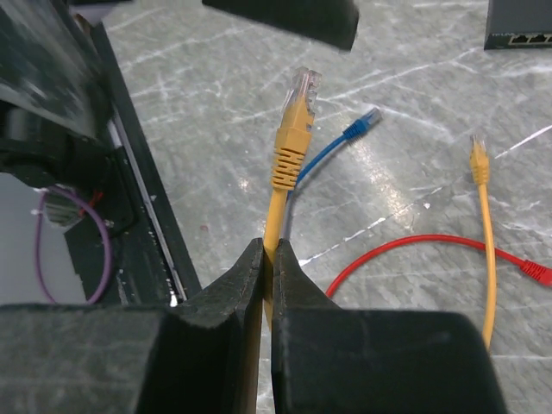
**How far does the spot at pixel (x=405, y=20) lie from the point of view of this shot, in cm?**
Close to 37.8 cm.

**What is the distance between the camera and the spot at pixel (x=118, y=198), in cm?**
44.2 cm, roughly.

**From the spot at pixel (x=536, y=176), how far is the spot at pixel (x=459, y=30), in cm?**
~17.2 cm

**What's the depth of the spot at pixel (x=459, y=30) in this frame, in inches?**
The camera is 14.0 in from the spot at pixel (x=459, y=30).

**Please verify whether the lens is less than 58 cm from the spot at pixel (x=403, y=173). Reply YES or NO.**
YES

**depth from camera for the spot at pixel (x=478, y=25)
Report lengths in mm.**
It's 351 mm away.

